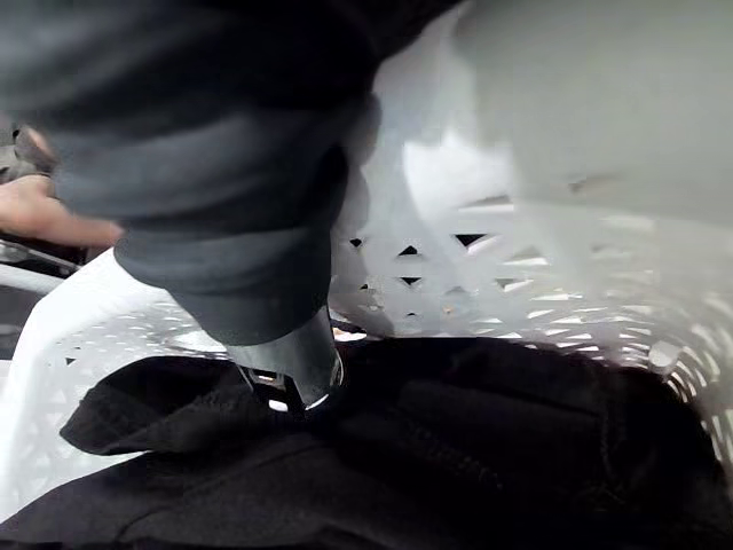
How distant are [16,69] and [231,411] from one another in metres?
0.096

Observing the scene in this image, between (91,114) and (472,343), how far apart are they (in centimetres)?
13.0

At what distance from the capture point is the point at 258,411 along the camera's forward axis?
10.6 cm

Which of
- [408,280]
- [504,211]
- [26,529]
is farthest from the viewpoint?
[26,529]

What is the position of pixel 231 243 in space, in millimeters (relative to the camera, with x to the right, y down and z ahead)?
(-22, -8, 61)

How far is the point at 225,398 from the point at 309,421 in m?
0.030

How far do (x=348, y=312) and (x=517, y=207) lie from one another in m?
0.062

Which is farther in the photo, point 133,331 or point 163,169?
point 133,331

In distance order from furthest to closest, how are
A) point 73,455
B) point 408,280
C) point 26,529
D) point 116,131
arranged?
point 73,455 > point 26,529 > point 408,280 > point 116,131

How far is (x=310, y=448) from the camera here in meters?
0.095

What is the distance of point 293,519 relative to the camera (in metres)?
0.077

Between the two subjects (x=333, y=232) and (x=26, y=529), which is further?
(x=26, y=529)

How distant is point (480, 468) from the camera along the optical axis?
0.127 meters

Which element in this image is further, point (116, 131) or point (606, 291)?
point (606, 291)

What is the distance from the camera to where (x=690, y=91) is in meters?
0.045

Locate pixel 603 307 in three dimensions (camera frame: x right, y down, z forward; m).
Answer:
(0.074, 0.006, 0.104)

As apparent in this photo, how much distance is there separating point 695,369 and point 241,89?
146 mm

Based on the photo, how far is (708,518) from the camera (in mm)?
78

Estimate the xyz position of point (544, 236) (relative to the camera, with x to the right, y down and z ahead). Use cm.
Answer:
(3.9, -1.0, 7.2)

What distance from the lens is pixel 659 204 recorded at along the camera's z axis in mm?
62

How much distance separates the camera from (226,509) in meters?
0.084

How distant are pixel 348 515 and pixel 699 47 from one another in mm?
96

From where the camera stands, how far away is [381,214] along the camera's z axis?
0.070m
